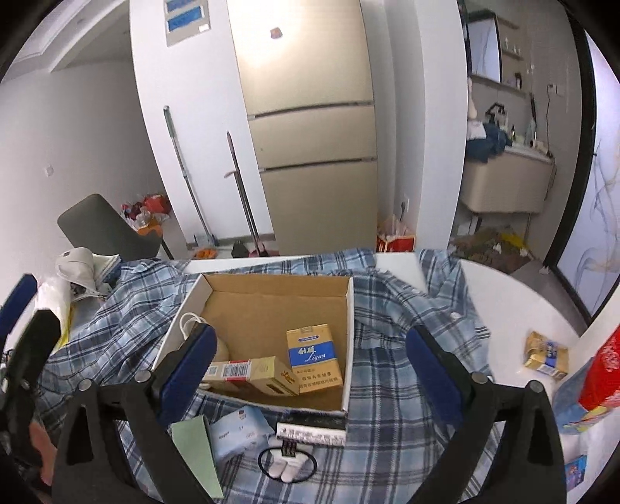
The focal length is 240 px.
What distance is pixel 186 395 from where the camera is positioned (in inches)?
2.83

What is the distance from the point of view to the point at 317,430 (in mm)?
174

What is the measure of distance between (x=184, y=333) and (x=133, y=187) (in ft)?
10.658

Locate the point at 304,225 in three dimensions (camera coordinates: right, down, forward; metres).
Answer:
(-0.023, -0.168, 1.171)

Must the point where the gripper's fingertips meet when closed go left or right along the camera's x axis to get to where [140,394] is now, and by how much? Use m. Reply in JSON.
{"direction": "left", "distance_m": 0.057}

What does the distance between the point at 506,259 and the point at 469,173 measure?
80.5 cm

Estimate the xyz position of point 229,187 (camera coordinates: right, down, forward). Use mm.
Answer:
(-571, -509, 1585)

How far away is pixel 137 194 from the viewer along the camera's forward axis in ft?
8.311

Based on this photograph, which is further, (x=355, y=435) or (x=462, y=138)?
(x=462, y=138)

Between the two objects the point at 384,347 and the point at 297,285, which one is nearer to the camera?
the point at 384,347

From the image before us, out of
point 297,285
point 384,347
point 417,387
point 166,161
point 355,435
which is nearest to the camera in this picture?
point 355,435

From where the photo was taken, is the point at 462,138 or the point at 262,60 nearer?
the point at 262,60

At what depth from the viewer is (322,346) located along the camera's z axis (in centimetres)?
27.3

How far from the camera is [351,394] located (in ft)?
0.792

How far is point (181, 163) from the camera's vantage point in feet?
4.738

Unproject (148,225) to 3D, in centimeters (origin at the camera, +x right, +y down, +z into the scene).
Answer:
(-181.8, -38.0, 223.3)

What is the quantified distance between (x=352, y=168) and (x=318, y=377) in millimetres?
919

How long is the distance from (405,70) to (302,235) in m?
1.079

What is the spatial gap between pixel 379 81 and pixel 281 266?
1365 mm

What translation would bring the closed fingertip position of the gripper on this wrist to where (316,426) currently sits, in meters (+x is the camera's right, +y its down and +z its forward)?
(0.005, 0.116, 0.050)

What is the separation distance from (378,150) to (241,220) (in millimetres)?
1114

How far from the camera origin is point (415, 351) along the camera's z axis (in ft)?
0.306

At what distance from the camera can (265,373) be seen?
19.8 cm

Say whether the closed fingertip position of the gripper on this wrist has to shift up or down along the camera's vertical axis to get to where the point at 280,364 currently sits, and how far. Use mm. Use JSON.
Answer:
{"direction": "down", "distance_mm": 65}

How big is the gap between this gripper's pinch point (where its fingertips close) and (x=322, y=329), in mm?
171

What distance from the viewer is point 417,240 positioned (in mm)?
1299

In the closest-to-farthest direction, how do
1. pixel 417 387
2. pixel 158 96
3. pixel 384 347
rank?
pixel 417 387 < pixel 384 347 < pixel 158 96
